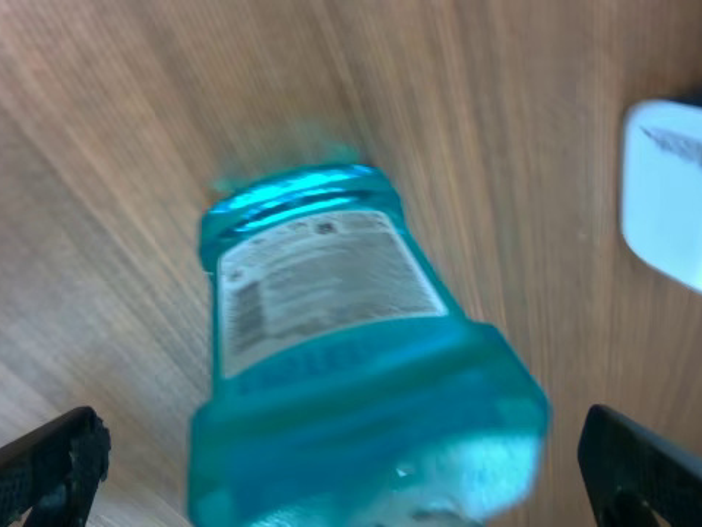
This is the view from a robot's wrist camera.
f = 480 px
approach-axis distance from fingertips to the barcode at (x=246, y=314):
45 mm
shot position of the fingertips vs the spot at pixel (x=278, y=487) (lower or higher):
higher
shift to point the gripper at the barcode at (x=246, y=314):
left: 27 mm; up: 0 mm
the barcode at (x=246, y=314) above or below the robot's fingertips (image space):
above
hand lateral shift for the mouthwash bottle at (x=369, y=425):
right: 6 mm
